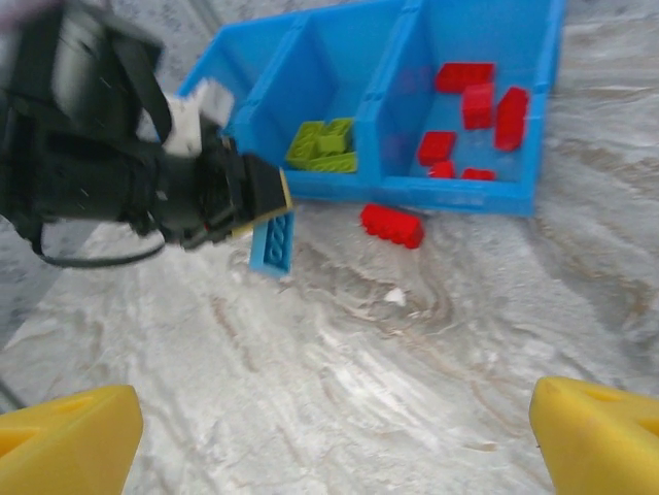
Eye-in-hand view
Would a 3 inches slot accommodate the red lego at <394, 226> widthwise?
Yes
